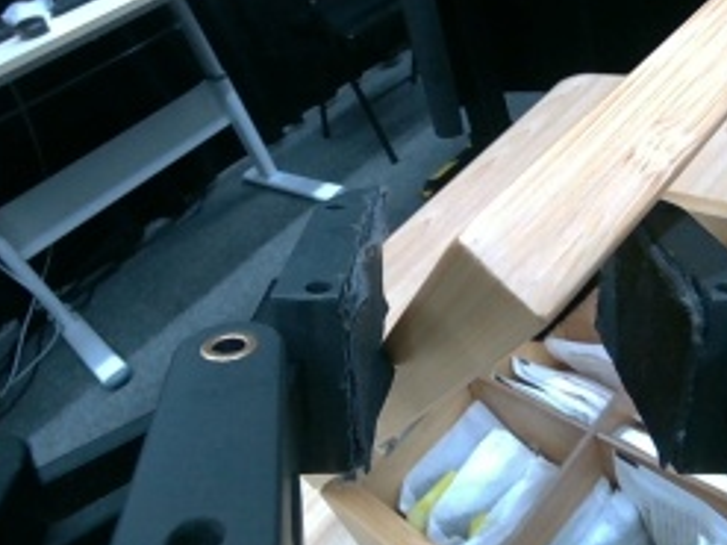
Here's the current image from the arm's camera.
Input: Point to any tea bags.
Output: (593,540)
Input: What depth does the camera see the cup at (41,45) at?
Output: No cup in view, so I can't say.
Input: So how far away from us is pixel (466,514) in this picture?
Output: About 26 cm
